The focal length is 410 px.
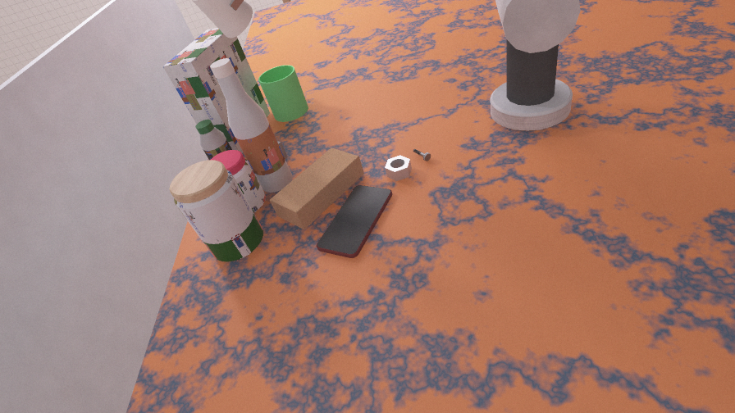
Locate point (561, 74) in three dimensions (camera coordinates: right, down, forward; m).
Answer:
(0.383, -0.261, 0.807)

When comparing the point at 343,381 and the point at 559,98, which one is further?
the point at 559,98

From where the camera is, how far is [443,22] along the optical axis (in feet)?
3.74

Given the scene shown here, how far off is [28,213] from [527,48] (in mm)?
905

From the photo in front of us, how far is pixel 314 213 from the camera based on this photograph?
25.54 inches

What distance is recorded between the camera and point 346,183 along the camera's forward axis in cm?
68.7

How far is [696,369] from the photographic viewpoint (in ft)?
1.25

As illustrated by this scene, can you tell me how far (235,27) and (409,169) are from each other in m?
0.38

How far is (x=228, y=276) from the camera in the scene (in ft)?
1.99

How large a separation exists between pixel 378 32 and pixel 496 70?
0.46 m

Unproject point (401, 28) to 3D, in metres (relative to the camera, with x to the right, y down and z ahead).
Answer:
(0.098, -0.514, 1.179)

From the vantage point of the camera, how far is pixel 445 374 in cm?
43.0

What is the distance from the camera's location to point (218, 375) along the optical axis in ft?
1.60

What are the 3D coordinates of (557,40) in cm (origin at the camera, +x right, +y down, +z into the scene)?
(27.7, -24.3, 59.8)

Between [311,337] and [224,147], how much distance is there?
0.44 m

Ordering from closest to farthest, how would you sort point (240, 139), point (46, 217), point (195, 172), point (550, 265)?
point (550, 265)
point (195, 172)
point (240, 139)
point (46, 217)

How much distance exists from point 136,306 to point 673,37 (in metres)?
1.30

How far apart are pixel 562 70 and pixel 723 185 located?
385 millimetres

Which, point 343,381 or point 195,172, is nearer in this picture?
point 343,381

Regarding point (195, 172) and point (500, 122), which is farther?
point (500, 122)

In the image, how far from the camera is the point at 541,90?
67.2 cm

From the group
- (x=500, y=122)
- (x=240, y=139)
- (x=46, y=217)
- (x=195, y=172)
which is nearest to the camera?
(x=195, y=172)

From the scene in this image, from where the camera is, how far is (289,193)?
655 mm
